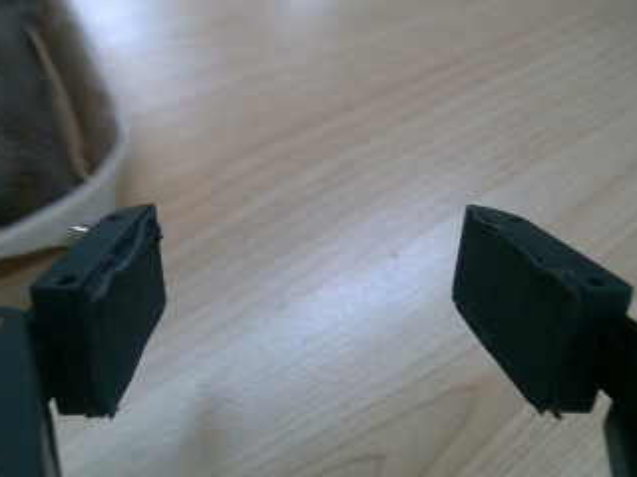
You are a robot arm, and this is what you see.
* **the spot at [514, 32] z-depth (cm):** 27.5
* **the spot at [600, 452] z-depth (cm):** 14.1
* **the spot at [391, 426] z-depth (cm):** 13.8
